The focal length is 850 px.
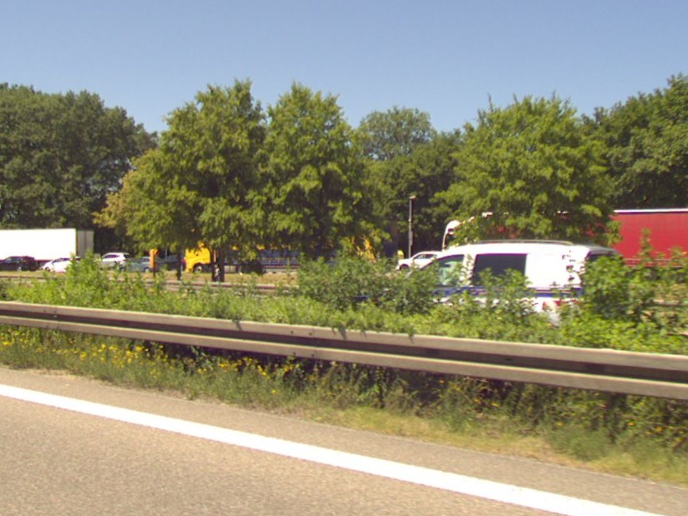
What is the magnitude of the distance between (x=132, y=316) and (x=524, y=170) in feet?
93.9

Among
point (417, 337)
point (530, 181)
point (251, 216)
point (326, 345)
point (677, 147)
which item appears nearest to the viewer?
point (417, 337)

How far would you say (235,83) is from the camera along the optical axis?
1725 inches

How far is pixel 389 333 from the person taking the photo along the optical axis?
7.24 meters

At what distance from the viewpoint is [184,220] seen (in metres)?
47.7

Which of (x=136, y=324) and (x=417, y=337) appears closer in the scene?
(x=417, y=337)

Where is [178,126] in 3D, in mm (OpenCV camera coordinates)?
(-8316, -6403, 41691)

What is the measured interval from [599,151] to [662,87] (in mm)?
25077

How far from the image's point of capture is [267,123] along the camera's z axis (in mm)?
45756

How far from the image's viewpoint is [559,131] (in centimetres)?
3647

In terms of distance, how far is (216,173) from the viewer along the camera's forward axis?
134ft

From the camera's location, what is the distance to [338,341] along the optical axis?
25.2 ft

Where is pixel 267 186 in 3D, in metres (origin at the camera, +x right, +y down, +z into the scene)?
(-3.85, -3.50, 42.17)

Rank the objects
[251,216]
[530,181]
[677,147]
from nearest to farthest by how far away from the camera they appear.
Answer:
[530,181] < [251,216] < [677,147]

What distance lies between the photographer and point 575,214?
1474 inches

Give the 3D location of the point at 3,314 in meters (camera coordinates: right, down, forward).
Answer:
(-4.47, 0.72, 10.82)

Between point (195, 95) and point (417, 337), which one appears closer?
point (417, 337)

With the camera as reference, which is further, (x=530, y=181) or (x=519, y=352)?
(x=530, y=181)

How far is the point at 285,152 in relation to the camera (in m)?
44.2

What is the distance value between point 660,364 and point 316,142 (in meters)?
39.3

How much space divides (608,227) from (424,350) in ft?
103

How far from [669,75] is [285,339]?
5835cm

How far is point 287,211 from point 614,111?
31.2m
